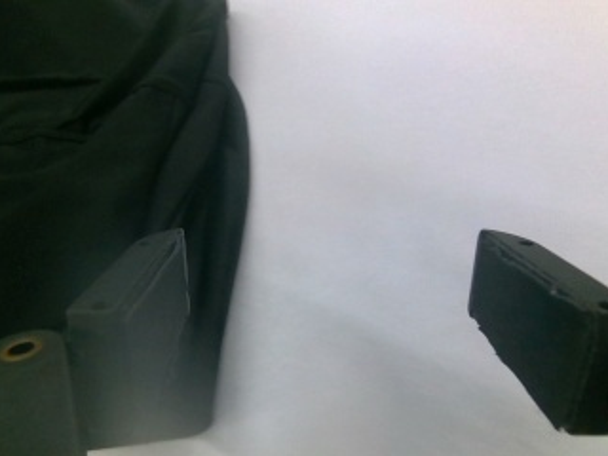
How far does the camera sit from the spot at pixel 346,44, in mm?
244 mm
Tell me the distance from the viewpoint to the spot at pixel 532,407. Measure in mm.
126 mm
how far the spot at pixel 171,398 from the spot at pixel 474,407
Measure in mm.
94 mm
